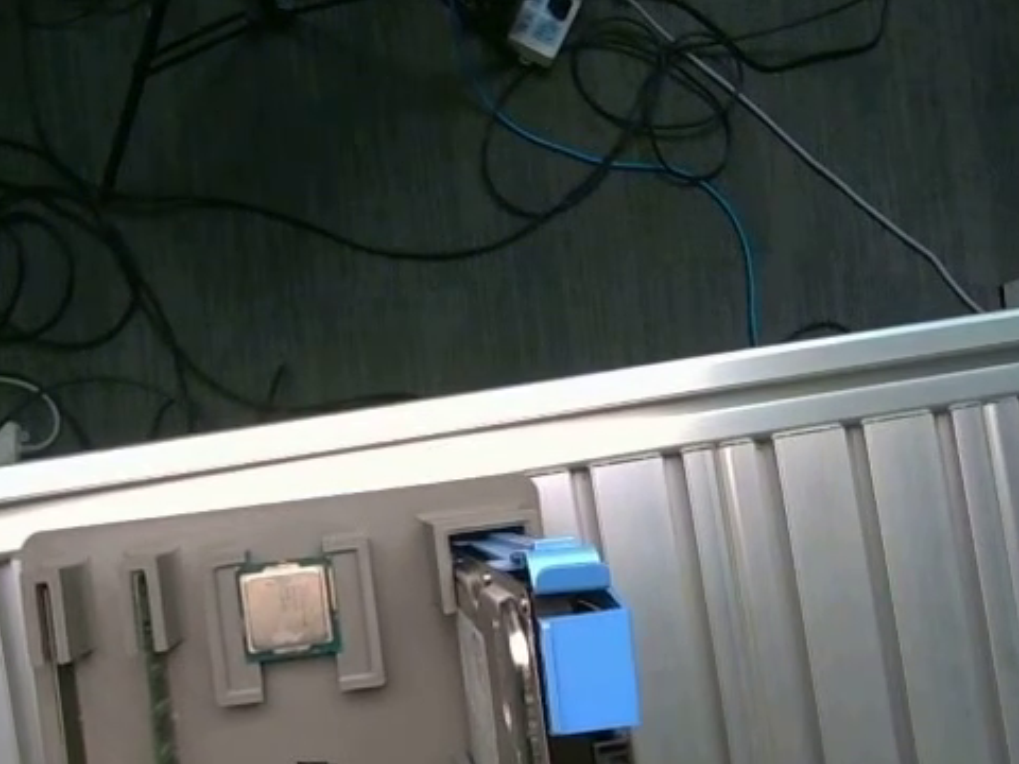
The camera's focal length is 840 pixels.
To give the disk located at column 502, row 690 more sideways clearance from the processor chip located at column 283, row 610, which way should the disk located at column 502, row 690 be slid in the image, right or left?
(a) right
(b) left
a
Loading items starting from the right side of the image, is the disk located at column 502, row 690 loaded after or before the memory stick located at column 162, row 745?
(a) before
(b) after
a
If a portrait-mode effect kept the foreground crisp and blurred the background, which of the processor chip located at column 283, row 610 or the disk located at column 502, row 690 would end up blurrier?
(a) the processor chip
(b) the disk
a
Which of the image's two halves, left or right, should you print if you want the processor chip located at column 283, row 610 out of the print?
(a) right
(b) left
a
Rebuilding this photo as paper cutout layers, should the disk located at column 502, row 690 be placed behind the processor chip located at column 283, row 610?
(a) yes
(b) no
b
